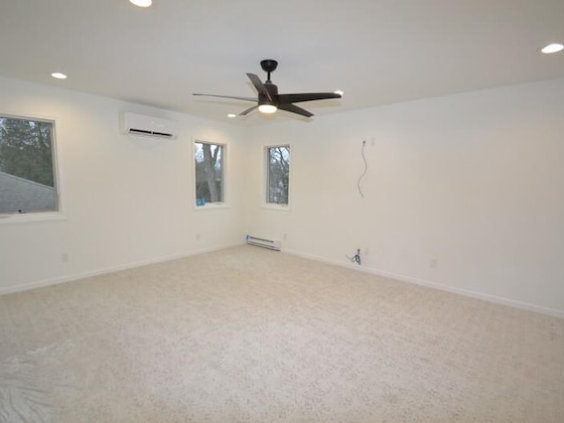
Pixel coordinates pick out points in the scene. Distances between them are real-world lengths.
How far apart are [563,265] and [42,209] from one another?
6.26 m

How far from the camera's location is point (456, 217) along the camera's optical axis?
3699mm

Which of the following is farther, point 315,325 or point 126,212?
point 126,212

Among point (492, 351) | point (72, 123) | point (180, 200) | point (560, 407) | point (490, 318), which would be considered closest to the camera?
point (560, 407)

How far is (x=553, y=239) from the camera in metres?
3.11

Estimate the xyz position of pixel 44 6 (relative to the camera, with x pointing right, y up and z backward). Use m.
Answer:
(-1.57, 1.35, -1.88)

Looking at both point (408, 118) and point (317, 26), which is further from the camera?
point (408, 118)

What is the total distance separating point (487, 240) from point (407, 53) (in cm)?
246

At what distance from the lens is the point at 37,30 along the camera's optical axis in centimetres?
220

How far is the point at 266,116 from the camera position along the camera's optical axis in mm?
4969

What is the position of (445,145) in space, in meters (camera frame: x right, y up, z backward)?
(2.14, 0.86, -3.74)

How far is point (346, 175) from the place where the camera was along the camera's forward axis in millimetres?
4707

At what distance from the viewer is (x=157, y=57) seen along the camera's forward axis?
2659 millimetres

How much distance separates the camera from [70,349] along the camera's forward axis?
2.37m

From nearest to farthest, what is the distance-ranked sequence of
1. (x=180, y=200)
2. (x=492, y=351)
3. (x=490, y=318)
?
(x=492, y=351) → (x=490, y=318) → (x=180, y=200)

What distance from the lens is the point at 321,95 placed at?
8.31ft

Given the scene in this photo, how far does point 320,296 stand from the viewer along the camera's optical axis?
11.7 feet

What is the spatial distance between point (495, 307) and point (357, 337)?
6.30 feet

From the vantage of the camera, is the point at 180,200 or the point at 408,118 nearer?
the point at 408,118

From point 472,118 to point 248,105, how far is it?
2897 millimetres

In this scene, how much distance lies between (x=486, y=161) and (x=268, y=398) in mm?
3516

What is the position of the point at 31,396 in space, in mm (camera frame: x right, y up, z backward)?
(-1620, -1197, -1845)

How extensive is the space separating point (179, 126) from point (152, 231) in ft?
6.04
